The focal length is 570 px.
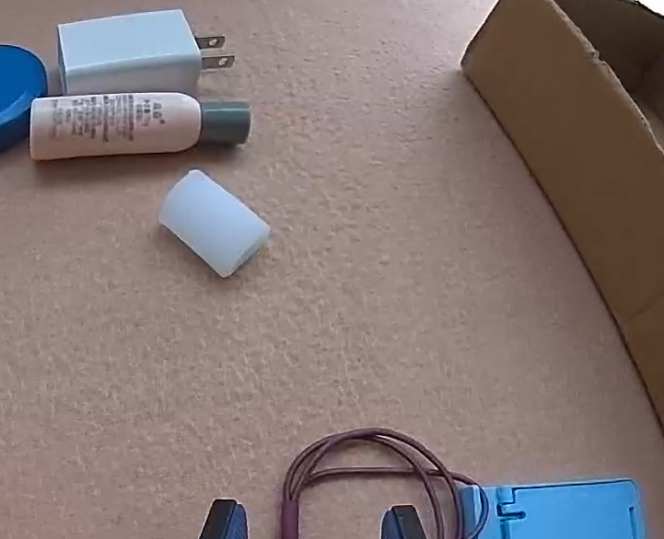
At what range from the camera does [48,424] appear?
12.5 centimetres

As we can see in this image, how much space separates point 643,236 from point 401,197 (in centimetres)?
9.2

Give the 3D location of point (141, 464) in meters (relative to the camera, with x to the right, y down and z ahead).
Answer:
(-0.047, 0.047, 0.128)

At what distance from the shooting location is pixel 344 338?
0.544ft

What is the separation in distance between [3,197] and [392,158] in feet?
0.453

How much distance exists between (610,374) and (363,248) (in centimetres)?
10.7

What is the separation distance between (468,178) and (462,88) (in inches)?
2.43

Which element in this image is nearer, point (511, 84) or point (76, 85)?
point (76, 85)

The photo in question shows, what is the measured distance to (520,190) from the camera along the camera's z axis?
231mm

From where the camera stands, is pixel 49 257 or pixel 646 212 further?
pixel 646 212

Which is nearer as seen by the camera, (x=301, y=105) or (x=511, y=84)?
(x=301, y=105)

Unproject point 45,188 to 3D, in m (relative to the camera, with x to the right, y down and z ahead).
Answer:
(-0.088, -0.028, 0.160)

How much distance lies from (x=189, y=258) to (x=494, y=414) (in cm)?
10.5

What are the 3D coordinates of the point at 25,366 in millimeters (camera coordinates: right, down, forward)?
(-80, 23, 131)

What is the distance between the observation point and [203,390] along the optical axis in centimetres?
14.4

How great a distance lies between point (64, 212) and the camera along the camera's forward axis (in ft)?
0.518

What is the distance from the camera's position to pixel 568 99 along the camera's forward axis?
20.9cm

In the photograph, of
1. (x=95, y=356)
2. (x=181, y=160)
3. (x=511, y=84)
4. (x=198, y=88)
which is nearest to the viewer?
(x=95, y=356)

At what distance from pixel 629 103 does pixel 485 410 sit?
0.125m

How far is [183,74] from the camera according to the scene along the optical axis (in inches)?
7.09

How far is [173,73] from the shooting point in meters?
0.178

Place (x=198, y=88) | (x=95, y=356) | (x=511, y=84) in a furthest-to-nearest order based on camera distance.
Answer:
1. (x=511, y=84)
2. (x=198, y=88)
3. (x=95, y=356)

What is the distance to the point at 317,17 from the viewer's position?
0.252 metres
